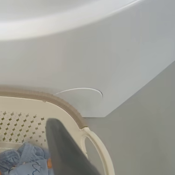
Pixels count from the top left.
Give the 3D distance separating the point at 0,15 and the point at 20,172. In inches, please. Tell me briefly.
Roughly 8.2 inches.
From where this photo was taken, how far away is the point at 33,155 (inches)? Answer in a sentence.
I'd say 14.0 inches.
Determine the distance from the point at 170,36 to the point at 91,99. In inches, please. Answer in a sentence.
It comes to 6.3 inches.
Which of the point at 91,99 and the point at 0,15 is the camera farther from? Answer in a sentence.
That's the point at 91,99.
